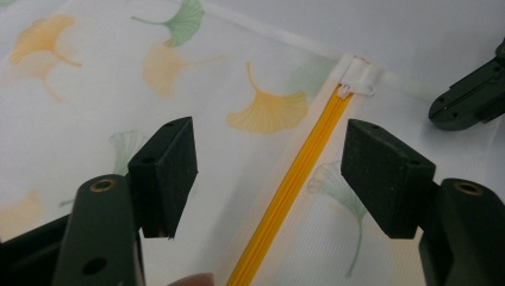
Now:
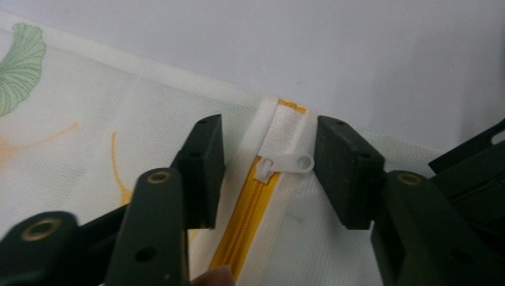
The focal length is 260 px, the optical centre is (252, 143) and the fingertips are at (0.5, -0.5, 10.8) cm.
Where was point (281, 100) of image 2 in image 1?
[356, 55]
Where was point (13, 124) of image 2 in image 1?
[183, 51]
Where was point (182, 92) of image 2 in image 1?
[291, 47]
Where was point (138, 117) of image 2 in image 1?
[263, 56]
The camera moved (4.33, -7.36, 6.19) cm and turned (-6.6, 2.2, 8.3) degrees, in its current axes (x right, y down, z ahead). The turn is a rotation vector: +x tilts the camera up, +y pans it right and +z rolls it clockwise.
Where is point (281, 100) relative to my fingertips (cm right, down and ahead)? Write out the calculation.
Same point in image 1: (356, 55)
Lens distortion: small
Corrected for the turn = (356, 55) rotated by (6.6, -2.2, -8.3) degrees = (333, 7)
Shift in y = 7 − 100 = -93 px
Pixels from centre = 7 − 143 = -136 px
Depth = (focal length × move down − pixels from centre × move ahead) / shift = (260 × (-7.36) − (-136) × 6.19) / (-93) = (-1913.6 − (-841.84)) / (-93) = -1071.76 / (-93) = 11.5 cm
Right of the camera = (x − centre x) × depth / focal length = (281 − 252) × 11.5 / 260 = 1.3 cm
Down from the camera = (y − centre y) × depth / focal length = (100 − 143) × 11.5 / 260 = -1.9 cm
From the fingertips = (right, down, depth) − fingertips = (1.3, -1.9, 11.5) − (0.5, -0.5, 10.8) = (0.8, -1.4, 0.7) cm
Would the fingertips close on that exact spot? maybe
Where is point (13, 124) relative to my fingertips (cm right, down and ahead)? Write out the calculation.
Same point in image 1: (183, 51)
Lens distortion: small
Corrected for the turn = (183, 51) rotated by (6.6, -2.2, -8.3) degrees = (153, 27)
Shift in x = 153 − 13 = 140 px
Pixels from centre = 153 − 252 = -99 px
Depth = (focal length × move right − pixels from centre × move ahead) / shift = (260 × 4.33 − (-99) × 6.19) / 140 = (1125.8 − (-612.81)) / 140 = 1738.61 / 140 = 12.4 cm
Right of the camera = (x − centre x) × depth / focal length = (13 − 252) × 12.4 / 260 = -11.4 cm
Down from the camera = (y − centre y) × depth / focal length = (124 − 143) × 12.4 / 260 = -0.9 cm
From the fingertips = (right, down, depth) − fingertips = (-11.4, -0.9, 12.4) − (0.5, -0.5, 10.8) = (-11.9, -0.4, 1.6) cm
Would the fingertips close on that exact spot? no
